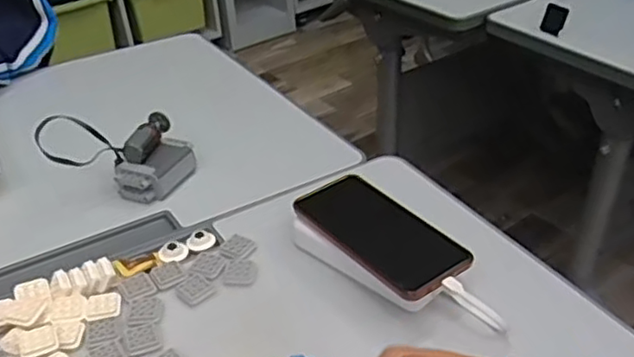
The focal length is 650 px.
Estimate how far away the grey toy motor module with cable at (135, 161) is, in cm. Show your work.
Edges: (40, 152), (193, 149)
Physical size across the view ≈ 16.0 cm
Size in the image = √((193 - 40)² + (152 - 149)²) = 153 px
Depth = focal length × physical size / size in the image = 650 × 16.0 / 153 = 68.0 cm
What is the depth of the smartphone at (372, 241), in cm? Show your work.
Edges: (297, 197), (438, 292)
Physical size across the view ≈ 14.8 cm
Size in the image = √((438 - 297)² + (292 - 197)²) = 170 px
Depth = focal length × physical size / size in the image = 650 × 14.8 / 170 = 56.6 cm
